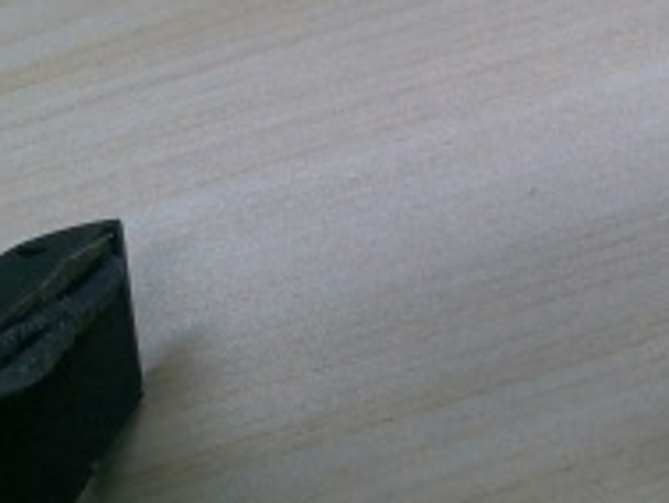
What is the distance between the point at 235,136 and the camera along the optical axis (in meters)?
0.116

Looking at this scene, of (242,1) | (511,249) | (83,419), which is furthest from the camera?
(242,1)

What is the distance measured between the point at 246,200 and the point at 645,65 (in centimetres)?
6.5

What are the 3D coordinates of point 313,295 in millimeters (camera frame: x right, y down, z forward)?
(-3, 6, 105)

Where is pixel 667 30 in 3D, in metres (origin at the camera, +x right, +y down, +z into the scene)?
(0.054, -0.036, 0.117)

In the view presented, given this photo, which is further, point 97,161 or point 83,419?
point 97,161

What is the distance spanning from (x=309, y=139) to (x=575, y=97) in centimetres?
4.1

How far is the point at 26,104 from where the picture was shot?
0.122 metres

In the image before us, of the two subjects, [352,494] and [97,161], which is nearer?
[352,494]

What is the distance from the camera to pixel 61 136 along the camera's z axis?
0.119 meters

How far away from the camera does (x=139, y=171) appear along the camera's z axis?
115 millimetres

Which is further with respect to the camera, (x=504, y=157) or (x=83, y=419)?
(x=504, y=157)

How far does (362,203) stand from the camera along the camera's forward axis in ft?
0.361

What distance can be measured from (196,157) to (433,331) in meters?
0.043

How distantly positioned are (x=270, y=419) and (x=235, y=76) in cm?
5.4

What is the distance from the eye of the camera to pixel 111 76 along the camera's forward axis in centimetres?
12.3

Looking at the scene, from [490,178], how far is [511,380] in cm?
3.0

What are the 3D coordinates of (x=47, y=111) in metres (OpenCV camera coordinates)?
(-0.043, -0.021, 0.122)

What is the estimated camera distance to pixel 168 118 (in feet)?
0.390

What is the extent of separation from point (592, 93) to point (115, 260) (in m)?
0.073

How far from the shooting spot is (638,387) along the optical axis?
0.312 ft

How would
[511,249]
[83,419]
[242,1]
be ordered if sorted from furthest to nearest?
[242,1] > [511,249] > [83,419]

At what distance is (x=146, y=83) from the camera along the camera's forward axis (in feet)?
0.401
